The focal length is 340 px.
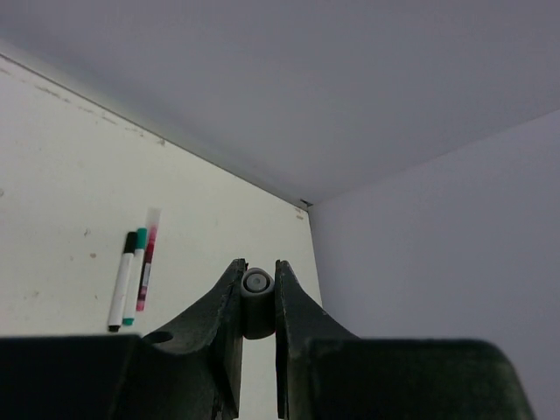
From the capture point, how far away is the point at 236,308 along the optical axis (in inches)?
3.89

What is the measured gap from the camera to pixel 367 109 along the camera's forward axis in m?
0.589

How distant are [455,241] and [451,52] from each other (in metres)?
0.391

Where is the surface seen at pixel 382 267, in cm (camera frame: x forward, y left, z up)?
(79.2, -22.6, -12.7)

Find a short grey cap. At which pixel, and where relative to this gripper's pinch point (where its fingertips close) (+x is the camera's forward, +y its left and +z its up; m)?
(257, 302), offset (-0.030, 0.001, -0.007)

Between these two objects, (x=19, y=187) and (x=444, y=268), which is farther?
(x=444, y=268)

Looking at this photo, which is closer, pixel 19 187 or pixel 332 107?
pixel 19 187

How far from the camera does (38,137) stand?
37.7 cm

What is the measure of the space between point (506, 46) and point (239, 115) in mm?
416

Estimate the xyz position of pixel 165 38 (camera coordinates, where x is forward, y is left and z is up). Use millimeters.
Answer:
(418, 148, 215)

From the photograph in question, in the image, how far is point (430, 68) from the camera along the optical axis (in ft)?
1.699

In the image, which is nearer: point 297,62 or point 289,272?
point 289,272

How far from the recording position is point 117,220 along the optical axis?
0.426 metres

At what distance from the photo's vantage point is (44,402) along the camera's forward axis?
0.029 metres

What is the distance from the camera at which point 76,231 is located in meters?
0.378

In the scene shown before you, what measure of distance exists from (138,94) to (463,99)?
1.765ft

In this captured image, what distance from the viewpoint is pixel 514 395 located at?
0.100 feet

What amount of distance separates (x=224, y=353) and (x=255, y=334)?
0.171 ft
